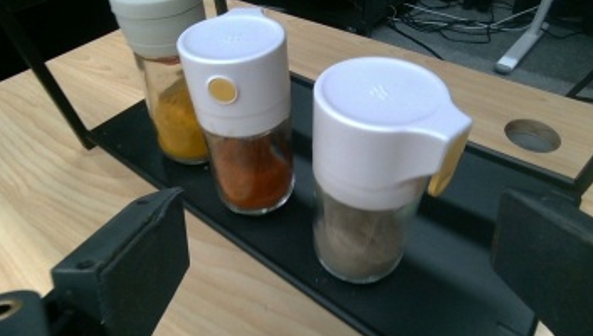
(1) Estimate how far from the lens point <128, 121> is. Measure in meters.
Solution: Roughly 0.365 m from the viewpoint.
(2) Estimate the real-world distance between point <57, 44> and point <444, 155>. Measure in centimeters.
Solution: Best guess: 88.9 cm.
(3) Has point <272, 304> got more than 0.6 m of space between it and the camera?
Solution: no
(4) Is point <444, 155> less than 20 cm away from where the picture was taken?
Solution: yes
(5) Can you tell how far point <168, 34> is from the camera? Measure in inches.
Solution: It's 9.3 in away.
